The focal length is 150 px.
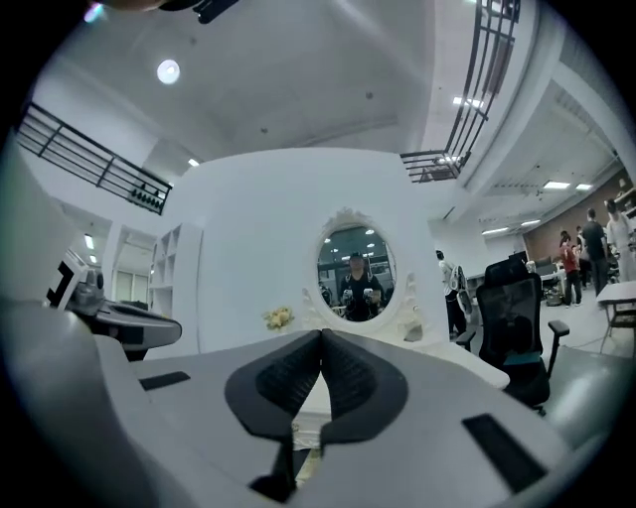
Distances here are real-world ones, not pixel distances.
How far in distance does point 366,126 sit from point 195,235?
5442 mm

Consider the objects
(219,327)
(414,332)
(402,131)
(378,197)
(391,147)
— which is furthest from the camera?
(391,147)

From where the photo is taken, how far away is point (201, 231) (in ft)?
4.778

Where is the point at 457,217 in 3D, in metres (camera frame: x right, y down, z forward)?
(3.072, -0.807, 2.621)

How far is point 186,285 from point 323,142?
5.491 meters

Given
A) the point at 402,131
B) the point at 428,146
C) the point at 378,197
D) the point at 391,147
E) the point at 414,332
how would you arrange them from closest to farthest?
1. the point at 414,332
2. the point at 378,197
3. the point at 428,146
4. the point at 402,131
5. the point at 391,147

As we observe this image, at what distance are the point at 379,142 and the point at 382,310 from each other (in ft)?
19.430

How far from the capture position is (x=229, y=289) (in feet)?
3.613

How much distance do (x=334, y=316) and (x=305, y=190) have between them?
898 mm

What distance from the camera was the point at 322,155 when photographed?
1158mm

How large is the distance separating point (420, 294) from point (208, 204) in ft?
7.283

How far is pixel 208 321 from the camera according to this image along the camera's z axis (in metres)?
1.136

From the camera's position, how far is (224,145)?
3887 mm

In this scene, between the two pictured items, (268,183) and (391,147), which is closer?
(268,183)

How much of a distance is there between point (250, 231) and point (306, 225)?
50.0 cm

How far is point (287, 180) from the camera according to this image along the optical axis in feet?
3.880

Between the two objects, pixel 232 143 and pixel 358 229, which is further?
pixel 232 143

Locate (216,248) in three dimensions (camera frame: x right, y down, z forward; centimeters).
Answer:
(-99.9, -5.2, 129.2)

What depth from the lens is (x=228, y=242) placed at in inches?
48.77

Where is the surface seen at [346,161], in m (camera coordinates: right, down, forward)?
(0.207, -0.724, 1.059)

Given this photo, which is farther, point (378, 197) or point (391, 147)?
point (391, 147)

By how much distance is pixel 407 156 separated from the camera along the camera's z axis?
2.651m

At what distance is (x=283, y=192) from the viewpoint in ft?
3.780
